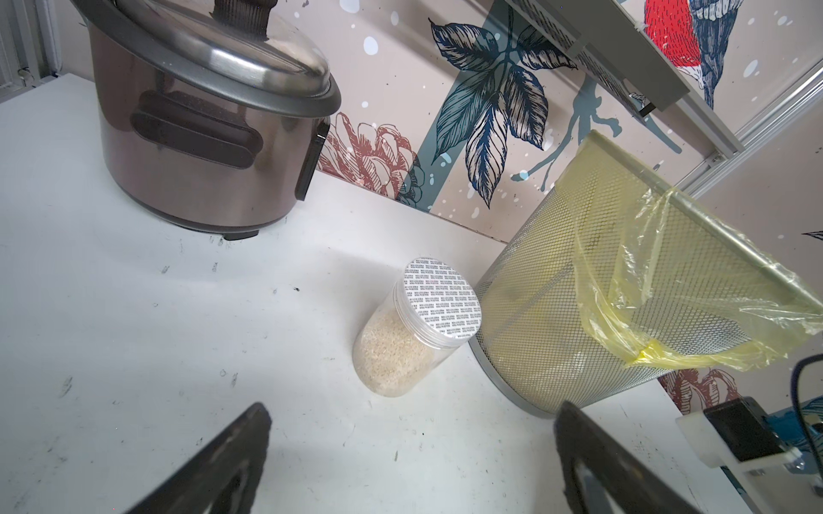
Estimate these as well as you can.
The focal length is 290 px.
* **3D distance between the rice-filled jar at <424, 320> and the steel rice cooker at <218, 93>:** 220 mm
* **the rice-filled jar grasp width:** 75 mm
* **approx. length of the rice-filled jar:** 142 mm
